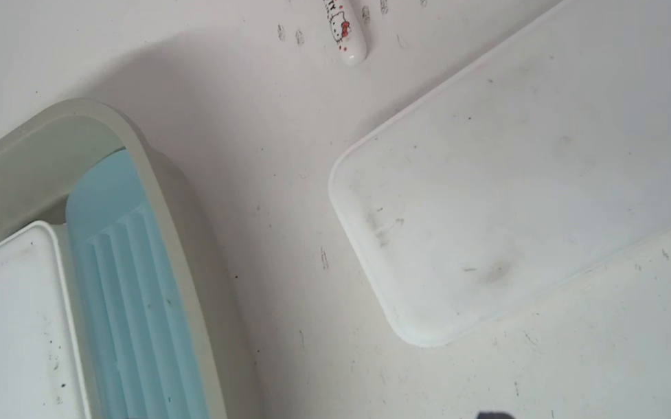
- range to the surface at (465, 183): 0.204 m.
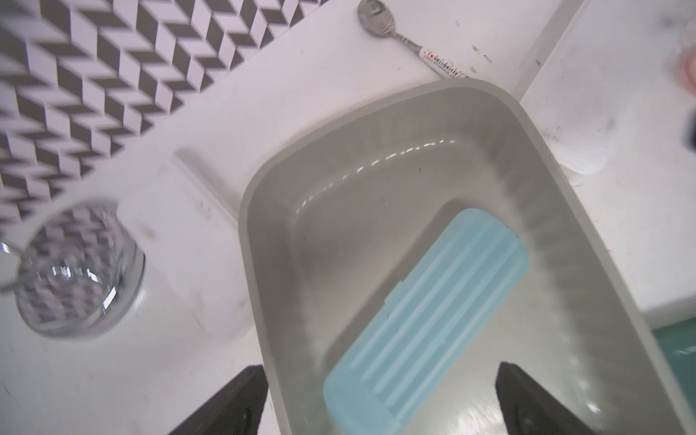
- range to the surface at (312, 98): 0.305 m.
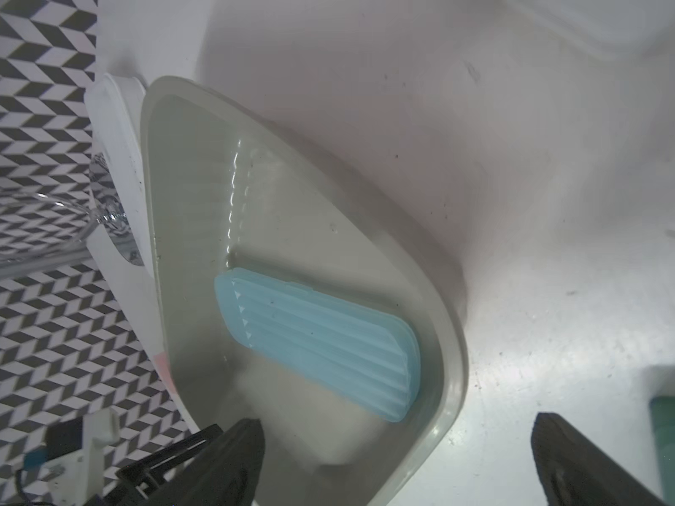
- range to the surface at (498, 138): 0.126 m.
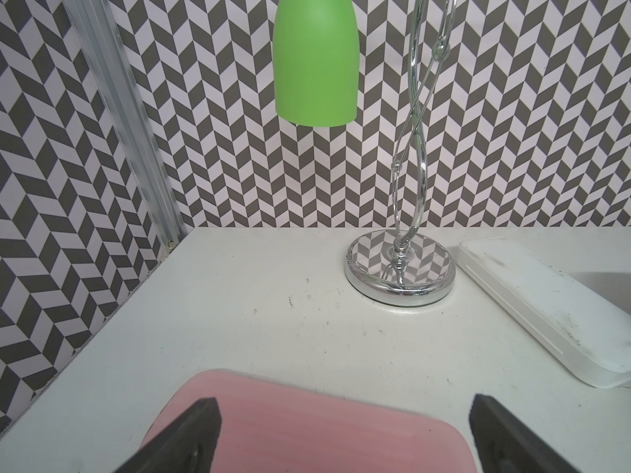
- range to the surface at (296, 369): 0.243 m.
